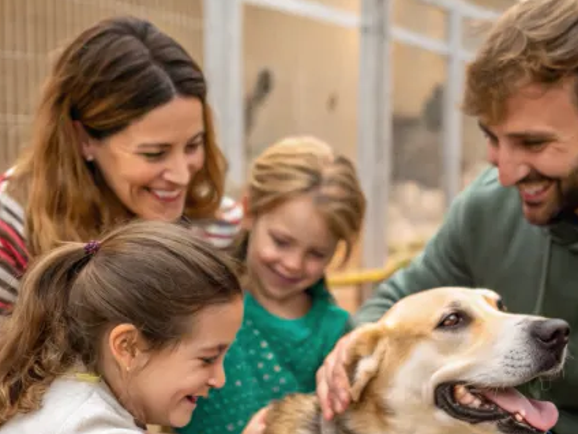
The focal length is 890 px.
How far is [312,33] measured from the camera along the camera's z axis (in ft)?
16.6

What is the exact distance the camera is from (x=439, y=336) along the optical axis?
1.69m

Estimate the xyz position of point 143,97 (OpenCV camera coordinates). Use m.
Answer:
(-0.33, -0.27, 2.06)

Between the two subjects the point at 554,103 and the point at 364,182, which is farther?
the point at 364,182

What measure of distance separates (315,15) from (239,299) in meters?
3.65

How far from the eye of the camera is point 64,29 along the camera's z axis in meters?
3.26

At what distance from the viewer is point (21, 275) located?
197 cm

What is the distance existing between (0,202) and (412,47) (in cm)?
440

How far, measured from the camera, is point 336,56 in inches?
211

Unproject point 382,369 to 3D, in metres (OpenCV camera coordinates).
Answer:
(0.18, 0.30, 1.72)

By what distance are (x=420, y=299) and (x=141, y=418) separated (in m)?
0.60

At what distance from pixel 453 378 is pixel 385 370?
0.15 m

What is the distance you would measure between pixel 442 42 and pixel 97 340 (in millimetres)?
5477

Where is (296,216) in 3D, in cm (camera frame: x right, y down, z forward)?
(2, 0, 239)

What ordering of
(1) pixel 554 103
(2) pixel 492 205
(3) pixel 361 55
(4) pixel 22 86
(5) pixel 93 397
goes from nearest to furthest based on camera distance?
(5) pixel 93 397 < (1) pixel 554 103 < (2) pixel 492 205 < (4) pixel 22 86 < (3) pixel 361 55

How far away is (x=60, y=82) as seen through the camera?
2105mm

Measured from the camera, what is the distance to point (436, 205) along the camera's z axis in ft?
22.9

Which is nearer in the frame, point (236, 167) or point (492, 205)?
point (492, 205)

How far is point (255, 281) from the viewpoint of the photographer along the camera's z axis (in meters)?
2.49

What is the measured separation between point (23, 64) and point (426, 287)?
1.59 m

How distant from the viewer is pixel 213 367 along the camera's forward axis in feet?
5.18

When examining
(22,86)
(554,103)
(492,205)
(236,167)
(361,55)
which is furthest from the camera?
(361,55)

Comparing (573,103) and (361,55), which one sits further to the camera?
(361,55)
